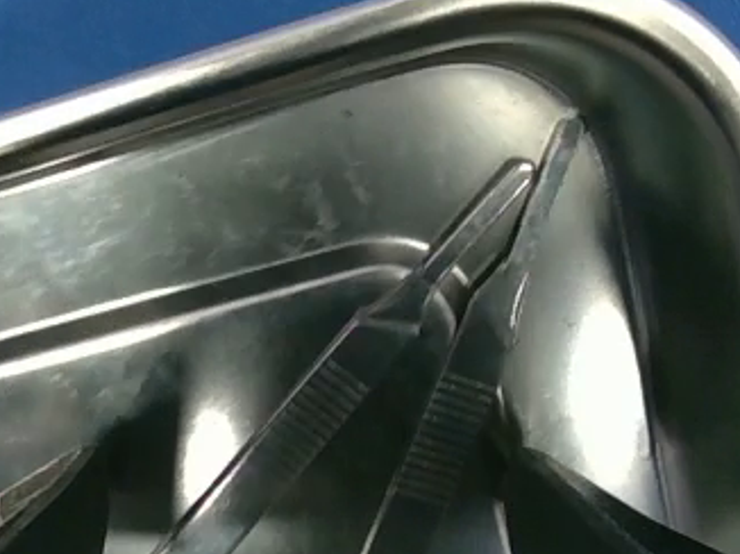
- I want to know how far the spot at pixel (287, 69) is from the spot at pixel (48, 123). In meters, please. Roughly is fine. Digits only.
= 0.04
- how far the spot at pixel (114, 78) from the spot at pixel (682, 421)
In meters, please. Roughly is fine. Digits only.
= 0.10
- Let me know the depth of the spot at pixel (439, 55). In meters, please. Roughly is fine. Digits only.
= 0.13
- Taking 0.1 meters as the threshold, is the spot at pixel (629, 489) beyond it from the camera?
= Yes
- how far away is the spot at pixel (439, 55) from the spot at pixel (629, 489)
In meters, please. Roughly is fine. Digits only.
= 0.08
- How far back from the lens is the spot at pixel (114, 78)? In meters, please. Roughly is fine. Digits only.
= 0.14
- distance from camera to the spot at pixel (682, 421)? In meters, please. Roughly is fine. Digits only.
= 0.14
